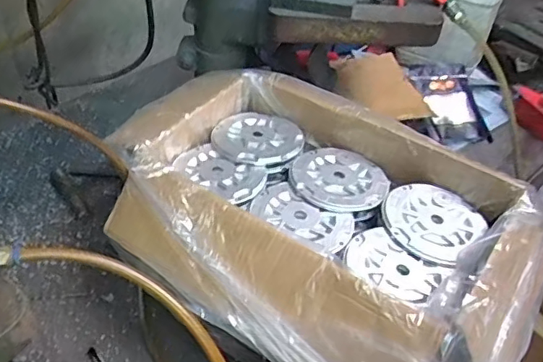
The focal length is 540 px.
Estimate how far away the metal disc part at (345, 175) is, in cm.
76.5
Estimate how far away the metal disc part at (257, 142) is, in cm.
82.8
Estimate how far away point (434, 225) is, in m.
0.70
